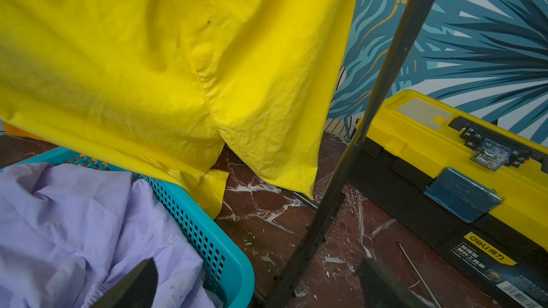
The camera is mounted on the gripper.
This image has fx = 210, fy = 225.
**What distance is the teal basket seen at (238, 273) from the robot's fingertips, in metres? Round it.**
About 0.16 m straight-line.

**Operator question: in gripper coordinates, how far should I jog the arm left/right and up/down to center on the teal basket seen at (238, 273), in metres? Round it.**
It's 0.02 m to the left and 0.13 m down in the gripper's frame.

